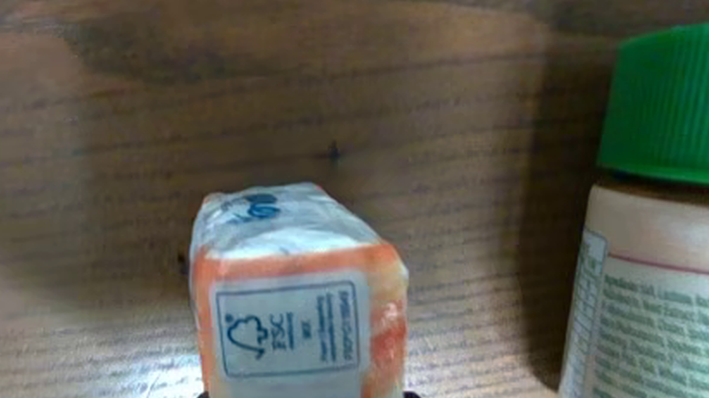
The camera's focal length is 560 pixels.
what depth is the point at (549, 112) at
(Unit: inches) 4.9 in
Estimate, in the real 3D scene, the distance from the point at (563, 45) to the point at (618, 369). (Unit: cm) 6.6 cm
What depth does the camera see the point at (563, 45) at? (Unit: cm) 12.2 cm
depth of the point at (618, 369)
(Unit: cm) 9.2 cm
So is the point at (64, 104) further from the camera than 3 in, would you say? Yes
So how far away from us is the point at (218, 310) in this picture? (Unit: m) 0.063 m
